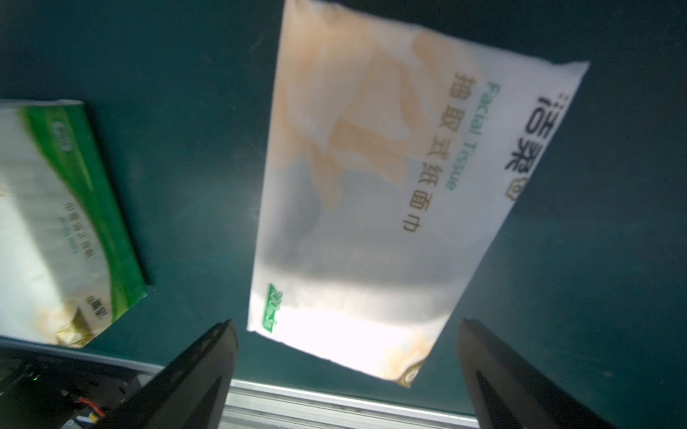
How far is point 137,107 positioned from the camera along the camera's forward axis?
0.140 meters

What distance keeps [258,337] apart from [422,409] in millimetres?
145

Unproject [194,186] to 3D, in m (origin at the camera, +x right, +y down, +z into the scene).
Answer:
(-0.094, -0.012, 0.153)

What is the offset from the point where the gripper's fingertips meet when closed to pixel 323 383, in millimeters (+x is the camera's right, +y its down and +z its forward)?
(-17, 90, 108)

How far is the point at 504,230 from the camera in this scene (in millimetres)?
136

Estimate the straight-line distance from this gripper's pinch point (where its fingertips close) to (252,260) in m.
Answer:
0.097

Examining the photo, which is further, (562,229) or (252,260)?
(252,260)

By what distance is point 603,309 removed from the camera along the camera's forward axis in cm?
14.3

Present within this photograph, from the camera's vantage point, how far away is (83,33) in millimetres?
130

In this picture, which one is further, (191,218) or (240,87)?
(191,218)

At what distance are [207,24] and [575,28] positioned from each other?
167 millimetres

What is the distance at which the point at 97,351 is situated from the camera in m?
0.236

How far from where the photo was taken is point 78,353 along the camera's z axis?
24.1 cm

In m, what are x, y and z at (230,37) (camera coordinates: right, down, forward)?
(-0.056, -0.079, 0.120)

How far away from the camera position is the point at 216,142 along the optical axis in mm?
140

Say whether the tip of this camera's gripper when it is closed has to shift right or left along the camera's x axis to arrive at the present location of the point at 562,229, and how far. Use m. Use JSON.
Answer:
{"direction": "right", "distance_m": 0.119}

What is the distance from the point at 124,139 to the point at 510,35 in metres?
0.216

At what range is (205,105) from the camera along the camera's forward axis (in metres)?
0.134

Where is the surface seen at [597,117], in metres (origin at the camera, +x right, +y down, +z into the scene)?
(0.118, -0.038, 0.111)

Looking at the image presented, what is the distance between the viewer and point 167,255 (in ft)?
0.583

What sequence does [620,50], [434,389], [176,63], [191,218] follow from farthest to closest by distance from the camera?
[434,389] > [191,218] > [176,63] > [620,50]

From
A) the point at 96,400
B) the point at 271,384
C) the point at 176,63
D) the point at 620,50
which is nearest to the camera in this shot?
the point at 620,50

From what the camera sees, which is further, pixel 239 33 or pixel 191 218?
pixel 191 218

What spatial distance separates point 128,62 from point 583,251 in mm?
270

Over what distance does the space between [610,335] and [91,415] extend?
0.480 meters

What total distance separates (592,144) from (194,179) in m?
0.217

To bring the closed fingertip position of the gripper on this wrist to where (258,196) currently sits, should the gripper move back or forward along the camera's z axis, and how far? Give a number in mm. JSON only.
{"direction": "forward", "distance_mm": 53}
